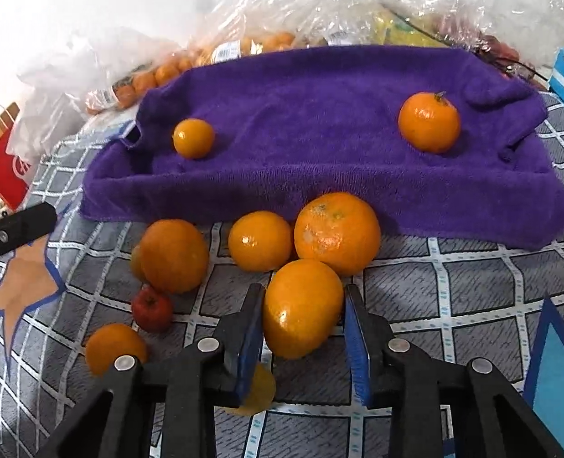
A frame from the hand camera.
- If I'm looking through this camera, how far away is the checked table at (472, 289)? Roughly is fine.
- Roughly 11 centimetres
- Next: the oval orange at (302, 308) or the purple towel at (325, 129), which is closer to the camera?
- The oval orange
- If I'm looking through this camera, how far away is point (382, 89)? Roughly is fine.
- Roughly 23 centimetres
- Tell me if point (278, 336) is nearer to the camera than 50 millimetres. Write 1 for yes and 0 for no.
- 0
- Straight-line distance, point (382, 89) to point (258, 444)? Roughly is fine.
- Roughly 28 centimetres
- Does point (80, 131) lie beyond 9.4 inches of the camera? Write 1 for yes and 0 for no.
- 1
